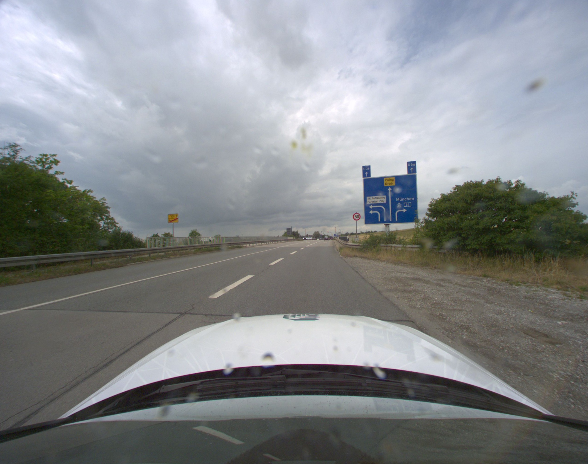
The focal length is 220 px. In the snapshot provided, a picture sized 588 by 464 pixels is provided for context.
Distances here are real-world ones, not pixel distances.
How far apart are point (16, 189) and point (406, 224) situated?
21.8 meters

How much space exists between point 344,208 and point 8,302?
1596cm

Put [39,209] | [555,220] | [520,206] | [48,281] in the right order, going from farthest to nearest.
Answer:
[39,209] → [48,281] → [520,206] → [555,220]

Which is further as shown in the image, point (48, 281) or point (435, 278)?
point (48, 281)

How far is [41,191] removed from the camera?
10666mm

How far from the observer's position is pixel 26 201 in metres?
10.6

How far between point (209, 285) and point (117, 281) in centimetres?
356

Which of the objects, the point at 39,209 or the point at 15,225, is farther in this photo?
the point at 39,209

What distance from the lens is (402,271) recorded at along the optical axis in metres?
7.94

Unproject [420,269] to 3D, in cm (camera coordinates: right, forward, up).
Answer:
(446, 804, -142)

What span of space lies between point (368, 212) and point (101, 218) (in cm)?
2650

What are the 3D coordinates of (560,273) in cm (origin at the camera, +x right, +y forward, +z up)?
(674, 566, -108)

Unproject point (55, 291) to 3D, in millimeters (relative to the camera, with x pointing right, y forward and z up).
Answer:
(-6737, 6106, -1652)

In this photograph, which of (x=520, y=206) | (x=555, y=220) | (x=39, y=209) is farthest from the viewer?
(x=39, y=209)

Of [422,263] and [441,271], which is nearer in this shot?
[441,271]

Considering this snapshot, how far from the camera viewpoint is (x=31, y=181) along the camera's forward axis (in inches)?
410

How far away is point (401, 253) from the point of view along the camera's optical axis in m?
11.3

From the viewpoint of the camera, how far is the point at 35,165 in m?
11.4

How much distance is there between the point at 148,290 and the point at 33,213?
11993mm

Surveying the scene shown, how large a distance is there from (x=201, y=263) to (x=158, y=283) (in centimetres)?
506

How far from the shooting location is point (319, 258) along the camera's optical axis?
45.2 feet

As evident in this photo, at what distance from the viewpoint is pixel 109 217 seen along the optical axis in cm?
2310

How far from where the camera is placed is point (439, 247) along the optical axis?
965 centimetres
